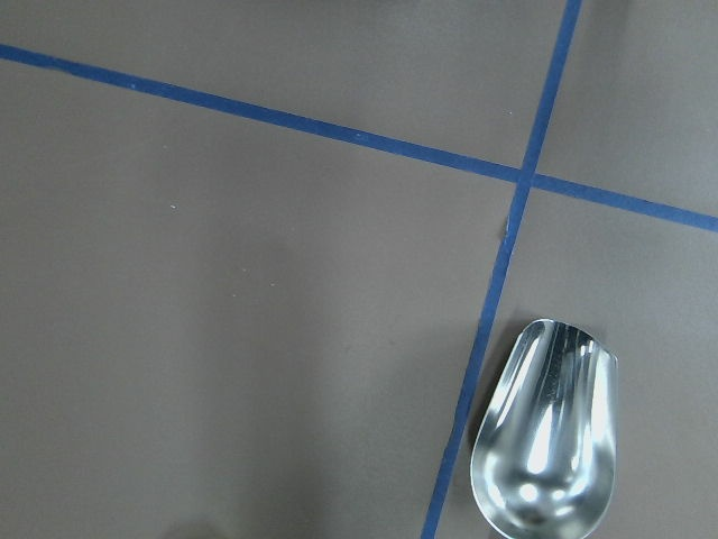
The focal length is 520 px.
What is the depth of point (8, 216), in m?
0.378
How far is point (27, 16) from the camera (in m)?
0.367
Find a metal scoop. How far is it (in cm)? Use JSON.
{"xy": [544, 449], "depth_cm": 36.9}
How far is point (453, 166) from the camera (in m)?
0.369
